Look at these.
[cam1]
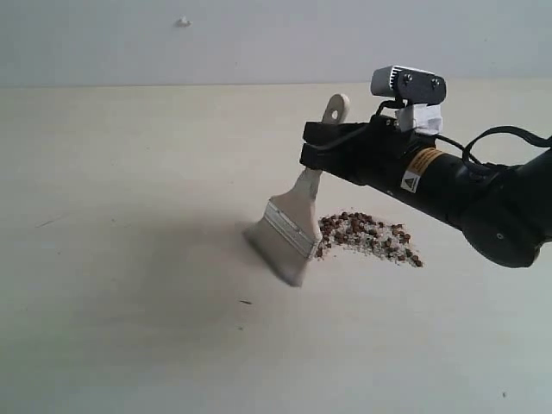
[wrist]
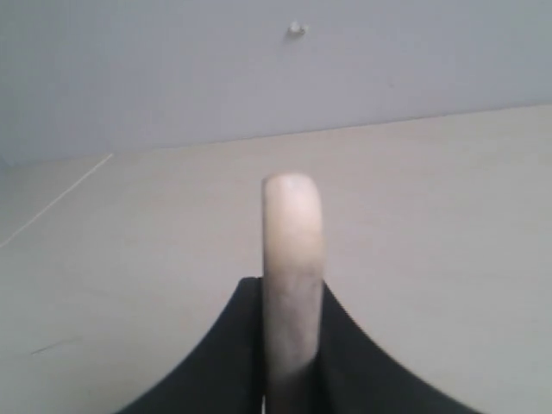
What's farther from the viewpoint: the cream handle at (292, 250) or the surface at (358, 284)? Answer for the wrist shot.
Probably the surface at (358, 284).
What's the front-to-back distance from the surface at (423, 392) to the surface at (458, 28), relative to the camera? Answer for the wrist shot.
12.6in behind.
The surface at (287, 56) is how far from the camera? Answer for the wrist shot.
Approximately 19.5in.
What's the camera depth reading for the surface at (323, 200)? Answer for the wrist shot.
Approximately 16.4in.
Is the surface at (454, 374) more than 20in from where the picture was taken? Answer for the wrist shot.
nope
